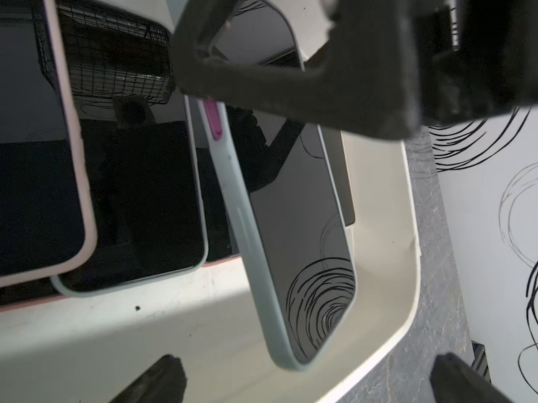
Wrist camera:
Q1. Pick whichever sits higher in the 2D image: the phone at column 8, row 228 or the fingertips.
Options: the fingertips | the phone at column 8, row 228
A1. the phone at column 8, row 228

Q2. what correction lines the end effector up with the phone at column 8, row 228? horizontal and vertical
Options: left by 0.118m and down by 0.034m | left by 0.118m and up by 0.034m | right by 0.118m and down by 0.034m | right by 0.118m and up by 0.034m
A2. left by 0.118m and up by 0.034m

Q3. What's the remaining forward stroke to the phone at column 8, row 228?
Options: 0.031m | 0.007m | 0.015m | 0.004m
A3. 0.031m

